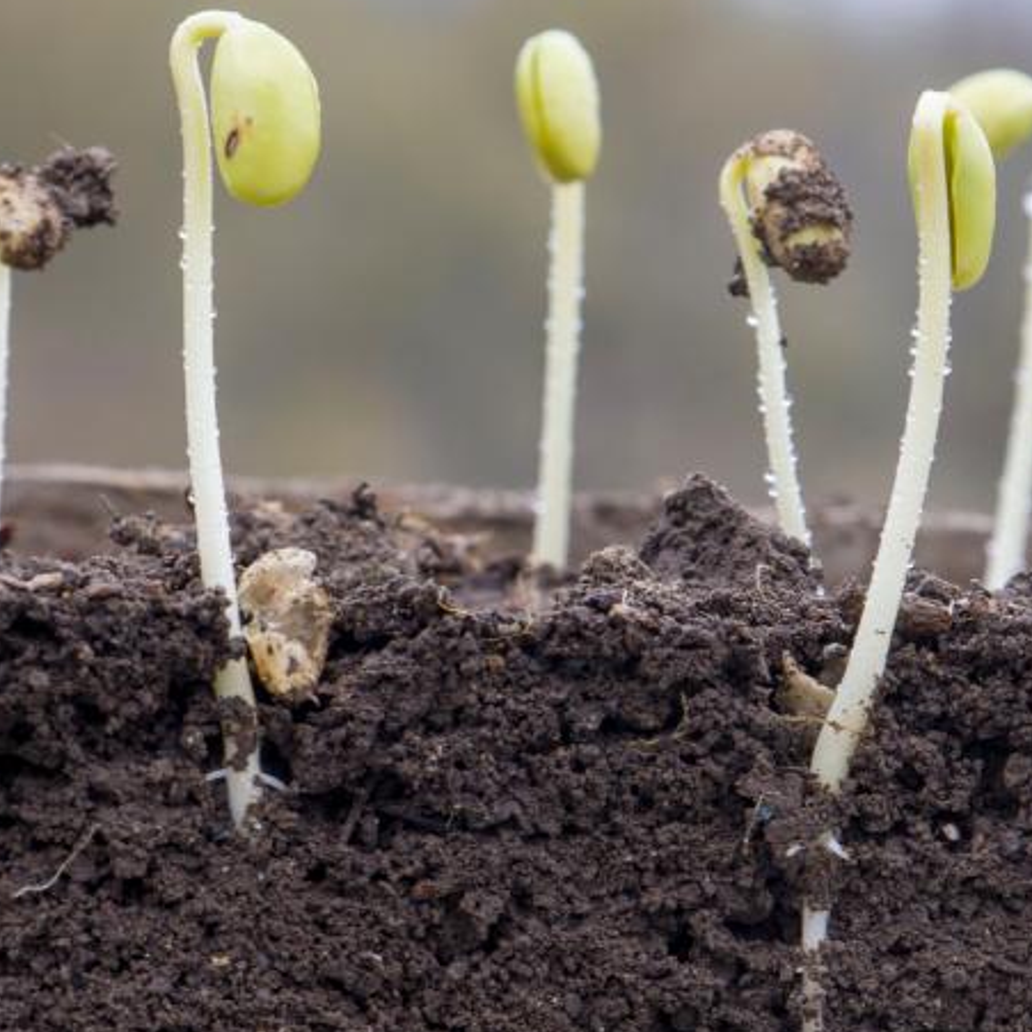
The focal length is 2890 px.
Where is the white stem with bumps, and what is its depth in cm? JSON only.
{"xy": [202, 392], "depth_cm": 18.8}
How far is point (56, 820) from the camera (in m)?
0.185
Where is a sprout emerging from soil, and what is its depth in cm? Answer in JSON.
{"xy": [937, 278], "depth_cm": 18.4}
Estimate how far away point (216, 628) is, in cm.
18.3
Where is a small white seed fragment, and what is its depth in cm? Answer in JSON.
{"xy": [287, 621], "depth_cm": 18.5}
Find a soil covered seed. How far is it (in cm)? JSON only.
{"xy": [37, 204], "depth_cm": 19.8}
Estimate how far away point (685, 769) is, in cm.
18.6
